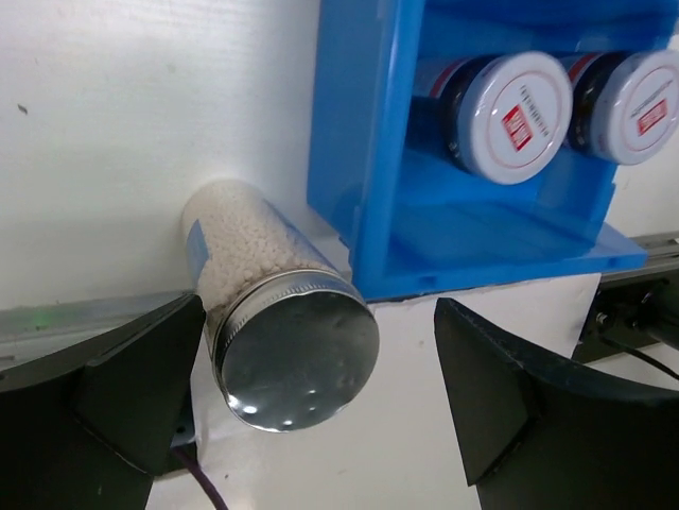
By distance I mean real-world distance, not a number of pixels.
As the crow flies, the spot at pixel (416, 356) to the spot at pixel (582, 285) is 0.20 meters.
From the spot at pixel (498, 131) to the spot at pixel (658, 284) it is 0.41 meters.
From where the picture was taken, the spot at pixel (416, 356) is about 0.37 meters away.
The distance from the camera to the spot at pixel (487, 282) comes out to 0.21 meters.
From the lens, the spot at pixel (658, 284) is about 0.46 meters away.
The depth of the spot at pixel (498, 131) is 0.19 meters.
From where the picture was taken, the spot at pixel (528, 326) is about 0.42 meters away.
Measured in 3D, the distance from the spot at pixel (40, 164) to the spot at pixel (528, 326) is 0.42 meters.
